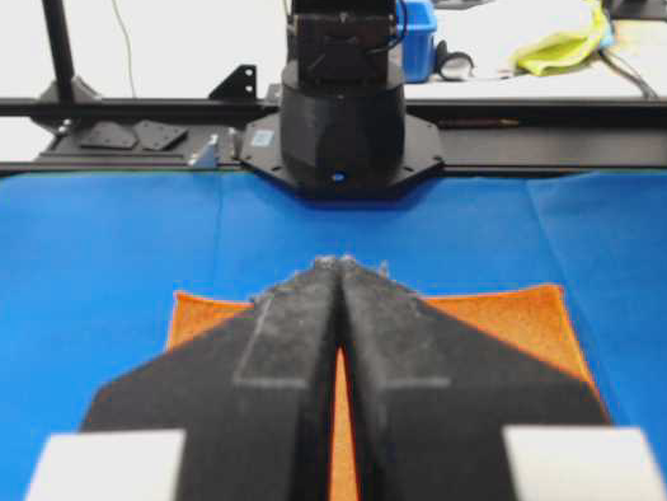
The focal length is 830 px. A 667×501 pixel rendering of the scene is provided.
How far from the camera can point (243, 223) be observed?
658 millimetres

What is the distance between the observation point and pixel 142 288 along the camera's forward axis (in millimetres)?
582

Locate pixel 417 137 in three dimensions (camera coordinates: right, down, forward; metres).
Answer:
(0.076, -0.102, 0.747)

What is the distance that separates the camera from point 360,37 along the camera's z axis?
62.0 cm

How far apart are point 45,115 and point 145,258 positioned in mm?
304

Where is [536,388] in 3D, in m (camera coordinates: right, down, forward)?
(0.024, 0.016, 0.096)

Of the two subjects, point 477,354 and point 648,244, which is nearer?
point 477,354

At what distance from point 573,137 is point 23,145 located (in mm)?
534

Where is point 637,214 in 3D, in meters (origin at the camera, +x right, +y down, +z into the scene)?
(0.247, -0.029, 0.671)

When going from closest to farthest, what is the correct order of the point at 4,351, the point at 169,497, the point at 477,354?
the point at 169,497
the point at 477,354
the point at 4,351

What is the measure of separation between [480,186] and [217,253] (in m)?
0.244

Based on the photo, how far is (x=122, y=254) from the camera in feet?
2.024

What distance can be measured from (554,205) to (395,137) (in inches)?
5.59

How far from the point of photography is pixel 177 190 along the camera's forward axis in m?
0.701

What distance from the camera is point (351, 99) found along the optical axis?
64.5cm

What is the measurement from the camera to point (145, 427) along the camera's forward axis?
0.087 m

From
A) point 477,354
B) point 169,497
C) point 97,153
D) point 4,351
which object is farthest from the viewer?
point 97,153

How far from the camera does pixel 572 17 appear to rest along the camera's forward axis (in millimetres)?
1075

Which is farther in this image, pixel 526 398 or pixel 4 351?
pixel 4 351

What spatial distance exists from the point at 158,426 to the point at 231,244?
54.8cm

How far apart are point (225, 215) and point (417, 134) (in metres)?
0.201

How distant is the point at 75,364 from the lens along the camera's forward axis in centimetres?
51.3
